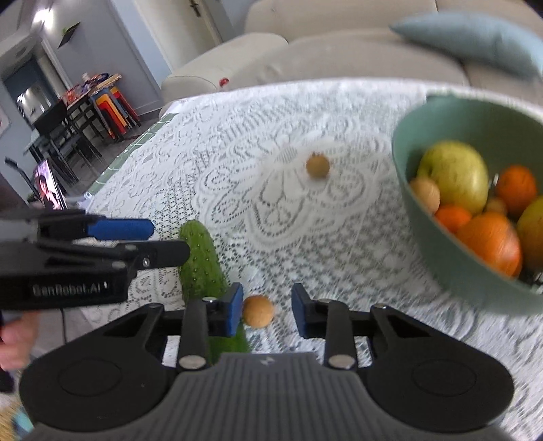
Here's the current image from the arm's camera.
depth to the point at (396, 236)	19 cm.
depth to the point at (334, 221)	23 cm.
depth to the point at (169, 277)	25 cm.
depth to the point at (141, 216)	35 cm.
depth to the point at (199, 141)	44 cm.
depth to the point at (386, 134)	28 cm.
